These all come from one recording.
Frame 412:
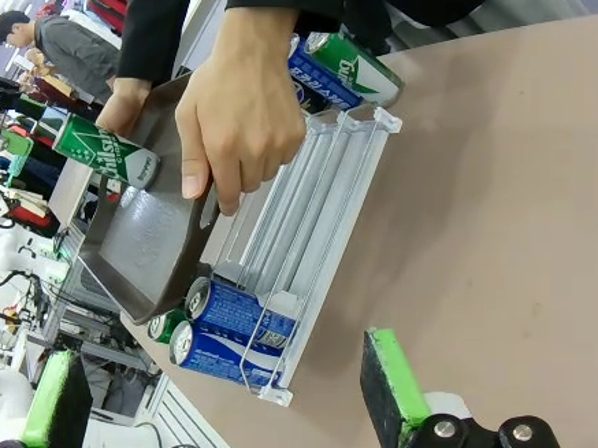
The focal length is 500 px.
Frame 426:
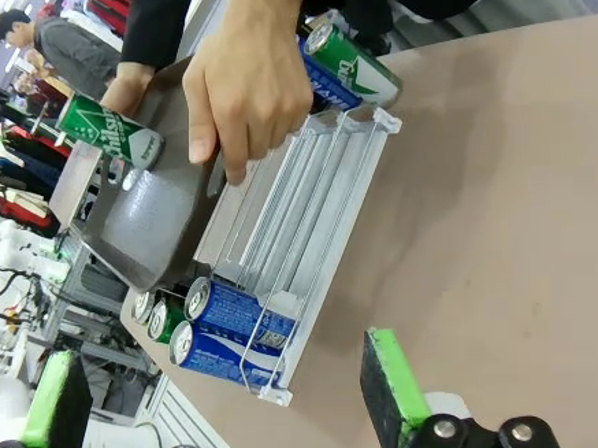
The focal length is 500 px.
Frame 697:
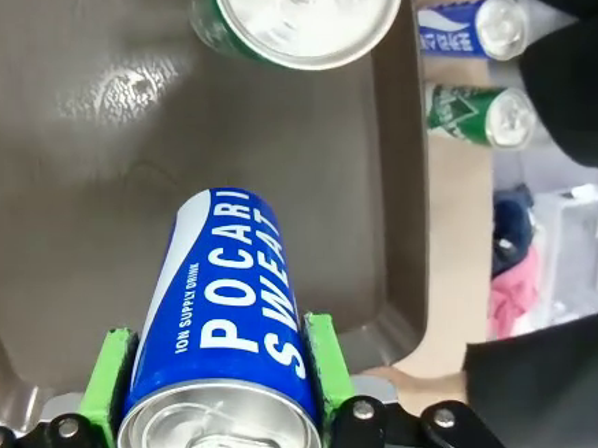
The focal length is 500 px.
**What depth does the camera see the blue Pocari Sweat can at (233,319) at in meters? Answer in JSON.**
{"result_m": 0.120}

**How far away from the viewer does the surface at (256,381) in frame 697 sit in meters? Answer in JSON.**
{"result_m": 0.104}

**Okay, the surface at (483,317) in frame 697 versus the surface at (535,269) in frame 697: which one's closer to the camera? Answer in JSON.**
{"result": "surface at (483,317) in frame 697"}

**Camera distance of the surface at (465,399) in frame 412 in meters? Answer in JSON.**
{"result_m": 0.399}

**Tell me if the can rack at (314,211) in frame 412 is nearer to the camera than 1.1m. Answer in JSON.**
{"result": true}

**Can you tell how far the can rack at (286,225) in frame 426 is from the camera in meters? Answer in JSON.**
{"result_m": 0.713}

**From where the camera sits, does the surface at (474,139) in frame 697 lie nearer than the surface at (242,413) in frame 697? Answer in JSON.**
{"result": false}

